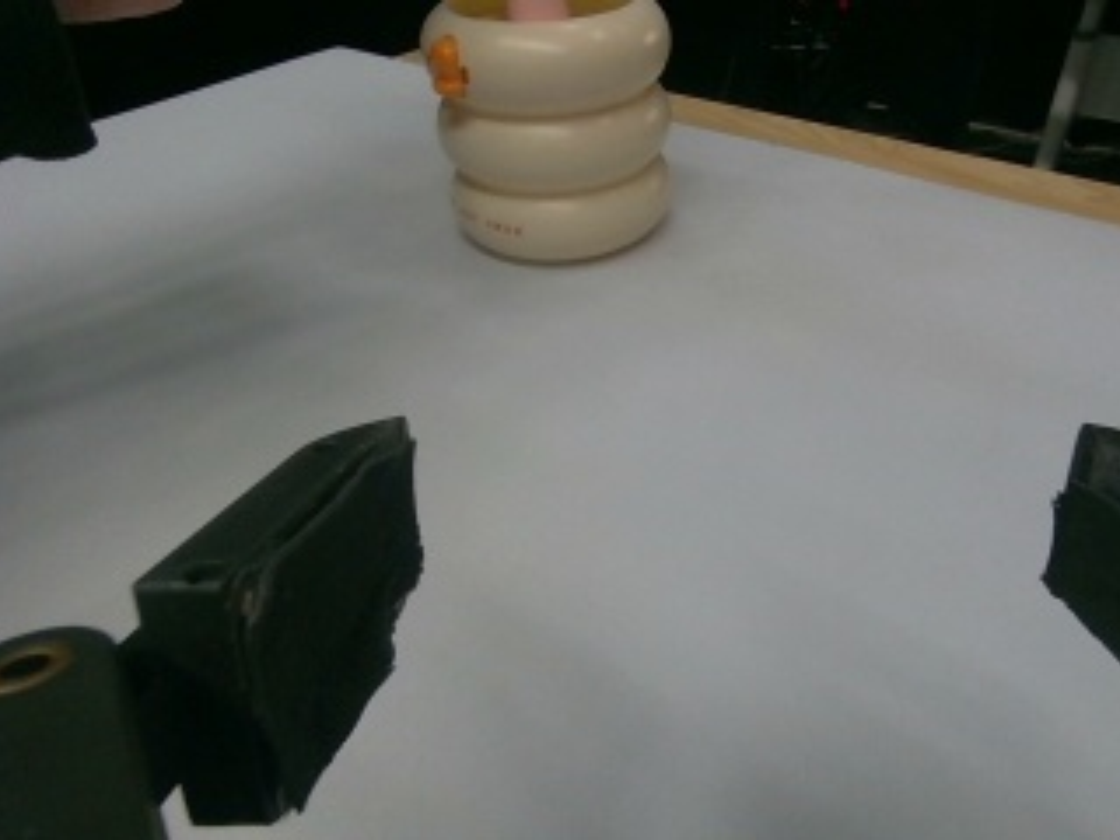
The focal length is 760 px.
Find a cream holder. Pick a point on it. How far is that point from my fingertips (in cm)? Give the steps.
Where the fingertips would meet: at (717, 463), depth ≈ 11.2 cm
Cream holder: at (551, 120), depth ≈ 29.7 cm
Forward = object depth − fingertip depth = 29.7 − 11.2 = 18.5 cm
Right of the fingertips ≈ -5.0 cm
Down from the fingertips ≈ -12.3 cm
Straight-line distance = √(forward² + right² + down²) = √(18.5² + (-5.0)² + (-12.3)²) = 22.8 cm
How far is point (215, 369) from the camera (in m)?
0.29
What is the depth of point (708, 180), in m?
0.41
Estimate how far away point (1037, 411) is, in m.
0.26
